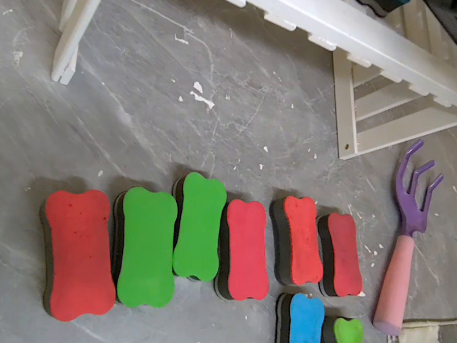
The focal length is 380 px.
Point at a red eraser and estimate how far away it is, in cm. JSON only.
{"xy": [80, 292], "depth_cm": 22.4}
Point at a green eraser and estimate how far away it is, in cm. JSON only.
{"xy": [202, 195], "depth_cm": 28.4}
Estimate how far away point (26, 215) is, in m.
0.23
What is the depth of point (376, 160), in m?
0.44
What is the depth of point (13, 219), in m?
0.23
